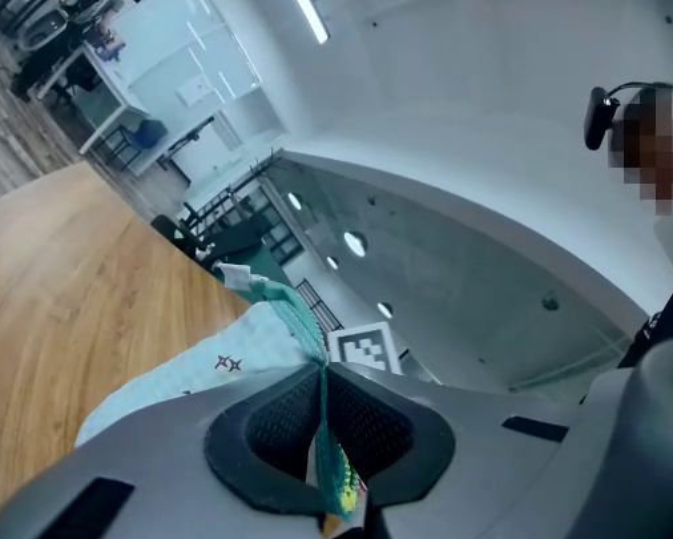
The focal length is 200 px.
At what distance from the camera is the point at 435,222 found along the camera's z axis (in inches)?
129.15

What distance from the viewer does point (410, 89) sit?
221.2cm

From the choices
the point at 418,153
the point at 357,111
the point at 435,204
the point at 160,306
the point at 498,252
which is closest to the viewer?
the point at 160,306

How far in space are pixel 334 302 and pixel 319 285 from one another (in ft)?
2.898

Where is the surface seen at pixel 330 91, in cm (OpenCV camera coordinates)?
(-5.3, -330.9, 300.0)

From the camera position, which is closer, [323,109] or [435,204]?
[435,204]

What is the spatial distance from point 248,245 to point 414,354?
784.6 centimetres

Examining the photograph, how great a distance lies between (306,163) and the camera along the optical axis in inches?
111.15

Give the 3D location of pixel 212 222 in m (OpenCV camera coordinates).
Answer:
(-1.815, -0.686, 2.594)

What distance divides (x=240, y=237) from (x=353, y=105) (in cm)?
335.3

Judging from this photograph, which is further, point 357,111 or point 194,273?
point 357,111

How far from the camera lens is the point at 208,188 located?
2785 mm

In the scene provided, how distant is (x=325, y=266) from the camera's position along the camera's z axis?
800.4 cm

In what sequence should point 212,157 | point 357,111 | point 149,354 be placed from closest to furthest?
point 149,354 < point 357,111 < point 212,157

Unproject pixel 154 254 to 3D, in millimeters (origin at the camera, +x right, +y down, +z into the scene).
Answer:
(-591, -46, 512)

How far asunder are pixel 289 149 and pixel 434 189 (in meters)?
2.702

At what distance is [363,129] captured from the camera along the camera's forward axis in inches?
100.40

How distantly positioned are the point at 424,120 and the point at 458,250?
2.158 metres

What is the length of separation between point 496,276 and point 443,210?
2.338 meters

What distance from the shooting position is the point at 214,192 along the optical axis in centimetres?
275.2

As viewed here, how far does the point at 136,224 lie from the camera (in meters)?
0.492

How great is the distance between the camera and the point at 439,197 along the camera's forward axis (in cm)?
132.9

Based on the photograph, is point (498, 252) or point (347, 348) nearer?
point (347, 348)
